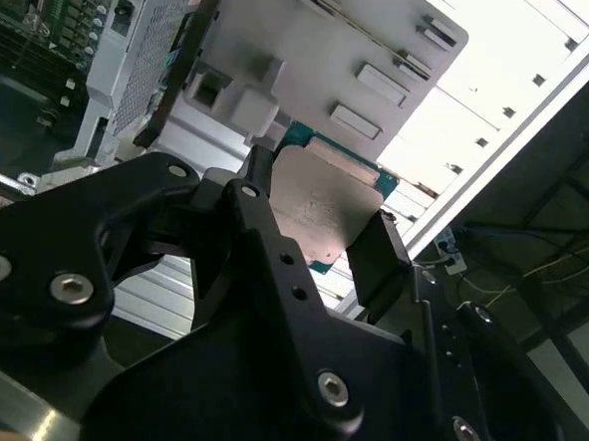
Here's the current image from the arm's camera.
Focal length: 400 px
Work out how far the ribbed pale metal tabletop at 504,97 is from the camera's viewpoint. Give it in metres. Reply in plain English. Close to 0.411 metres.
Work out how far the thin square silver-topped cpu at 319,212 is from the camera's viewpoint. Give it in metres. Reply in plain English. Close to 0.146 metres.
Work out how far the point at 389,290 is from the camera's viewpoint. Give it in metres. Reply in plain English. Close to 0.125 metres.
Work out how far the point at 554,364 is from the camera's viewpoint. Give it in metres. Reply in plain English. Close to 1.645 metres.
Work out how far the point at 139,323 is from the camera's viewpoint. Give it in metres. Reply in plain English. Close to 0.610 metres.
